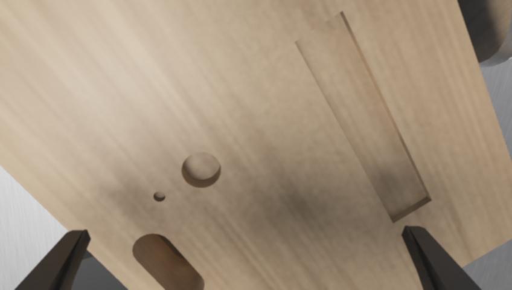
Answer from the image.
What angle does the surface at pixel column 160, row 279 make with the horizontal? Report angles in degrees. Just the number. 90
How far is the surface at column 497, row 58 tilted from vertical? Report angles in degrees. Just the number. 21
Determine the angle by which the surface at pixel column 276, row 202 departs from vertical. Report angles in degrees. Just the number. 90
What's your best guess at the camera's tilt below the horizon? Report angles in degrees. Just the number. 68
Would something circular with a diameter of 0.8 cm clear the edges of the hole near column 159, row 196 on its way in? no
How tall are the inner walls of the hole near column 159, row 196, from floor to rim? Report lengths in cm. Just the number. 0.3
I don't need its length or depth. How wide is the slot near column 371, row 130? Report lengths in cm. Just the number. 1.8
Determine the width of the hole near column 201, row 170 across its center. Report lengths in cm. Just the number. 1.4
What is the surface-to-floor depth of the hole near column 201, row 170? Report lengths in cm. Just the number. 0.7
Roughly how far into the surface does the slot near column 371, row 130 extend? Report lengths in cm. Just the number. 0.4
